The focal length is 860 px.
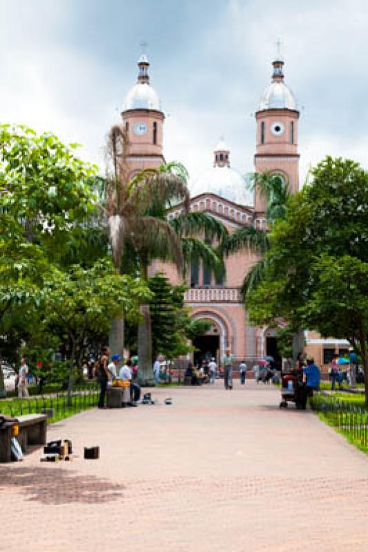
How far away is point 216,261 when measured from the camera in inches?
1329

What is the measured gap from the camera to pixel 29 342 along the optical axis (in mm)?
31391

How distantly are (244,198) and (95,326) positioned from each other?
45409 millimetres

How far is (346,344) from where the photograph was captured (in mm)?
50625

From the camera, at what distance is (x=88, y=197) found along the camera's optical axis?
10211 millimetres

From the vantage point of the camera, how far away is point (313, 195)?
73.5 feet

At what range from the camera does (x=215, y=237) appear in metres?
35.2

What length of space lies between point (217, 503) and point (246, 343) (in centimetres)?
4552

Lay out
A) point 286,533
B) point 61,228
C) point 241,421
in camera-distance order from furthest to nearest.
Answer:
point 241,421, point 61,228, point 286,533

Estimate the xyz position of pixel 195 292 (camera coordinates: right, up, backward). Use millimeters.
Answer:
(740, -1023, -54000)

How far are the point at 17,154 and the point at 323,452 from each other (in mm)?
6059

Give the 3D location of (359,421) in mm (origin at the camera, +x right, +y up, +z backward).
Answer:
(3446, -2870, -16828)

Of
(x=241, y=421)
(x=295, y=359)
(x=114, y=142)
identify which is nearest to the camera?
(x=241, y=421)

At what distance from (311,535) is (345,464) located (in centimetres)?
446

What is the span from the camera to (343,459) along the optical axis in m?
11.5

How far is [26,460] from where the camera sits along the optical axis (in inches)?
442

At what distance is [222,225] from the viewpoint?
3378 cm

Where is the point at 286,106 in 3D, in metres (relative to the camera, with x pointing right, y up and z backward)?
(6.71, 11.13, -56.22)

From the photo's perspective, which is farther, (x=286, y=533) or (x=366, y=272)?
(x=366, y=272)

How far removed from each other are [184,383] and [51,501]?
31.7 metres

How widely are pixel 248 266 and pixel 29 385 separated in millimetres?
19935
